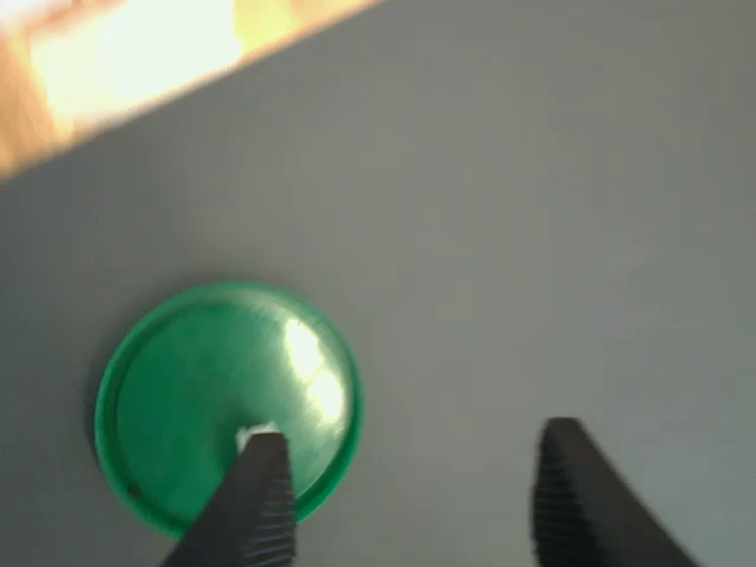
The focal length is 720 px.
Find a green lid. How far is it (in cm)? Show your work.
Location: (229, 357)
Opposite edges: (94, 421), (359, 390)
Size in pixels = √((359 − 94)² + (421 − 390)²) = 267 px
Physical size ≈ 8.8 cm
Distance from the camera = focal length × physical size ÷ size in pixels = 720 × 8.8 ÷ 267 = 23.7 cm
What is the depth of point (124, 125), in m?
0.229
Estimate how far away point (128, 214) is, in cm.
23.3
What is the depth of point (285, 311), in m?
0.247
